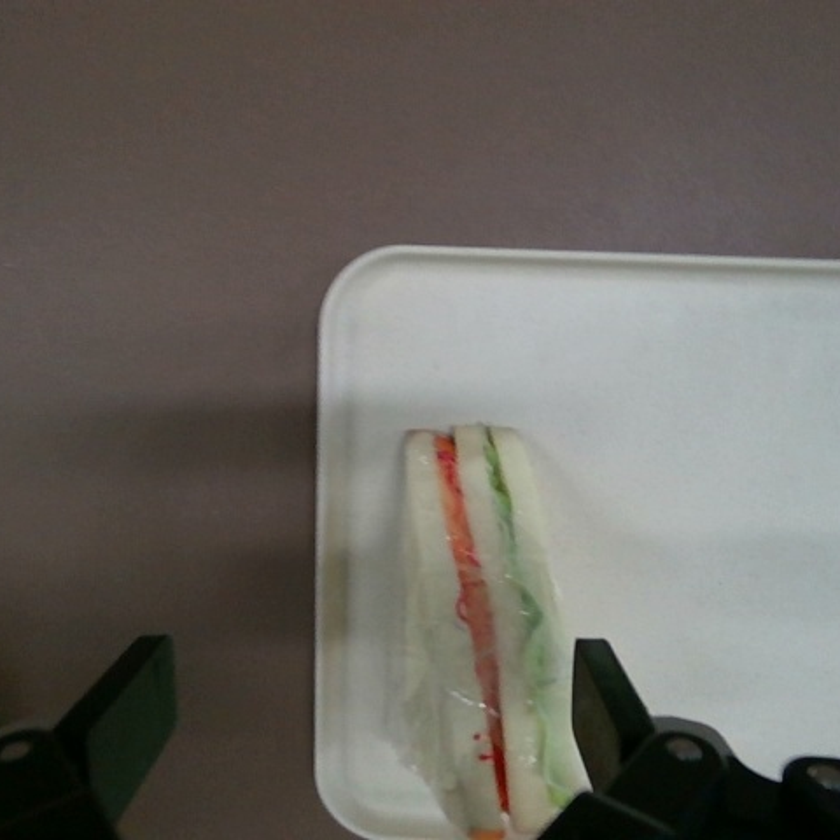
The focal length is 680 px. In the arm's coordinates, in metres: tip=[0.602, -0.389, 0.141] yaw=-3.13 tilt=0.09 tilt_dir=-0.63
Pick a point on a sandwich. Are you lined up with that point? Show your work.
Sandwich: pixel (476, 613)
Spot straight below the gripper: (415, 539)
Error right in the image: about 0.023 m
Error up in the image: about -0.019 m
Image right, in the arm's axes = (cos(yaw), sin(yaw)) = (cos(-3.13), sin(-3.13)) = (-1.000, -0.012)
Image up, in the arm's axes = (-sin(yaw), cos(yaw)) = (0.012, -1.000)
Move = error right * image right + error up * image up = 0.023 * (-1.000, -0.012) + (-0.019) * (0.012, -1.000) = (-0.023, 0.019) m
Target = tip + move = (0.602, -0.389) + (-0.023, 0.019) = (0.579, -0.370) m
Distance to move = sqrt((-0.023)^2 + 0.019^2) = 0.030 m
Lined up (within 0.02 m)? 0.030 >= 0.02, so no
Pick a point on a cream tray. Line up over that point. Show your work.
Cream tray: pixel (739, 455)
Spot straight below the gripper: (415, 539)
Error right in the image: about 0.133 m
Error up in the image: about 0.026 m
Image right, in the arm's axes = (cos(yaw), sin(yaw)) = (cos(-3.13), sin(-3.13)) = (-1.000, -0.012)
Image up, in the arm's axes = (-sin(yaw), cos(yaw)) = (0.012, -1.000)
Move = error right * image right + error up * image up = 0.133 * (-1.000, -0.012) + 0.026 * (0.012, -1.000) = (-0.133, -0.028) m
Target = tip + move = (0.602, -0.389) + (-0.133, -0.028) = (0.469, -0.417) m
Distance to move = sqrt((-0.133)^2 + (-0.028)^2) = 0.136 m
Already lined up (within 0.02 m)? 0.136 >= 0.02, so no
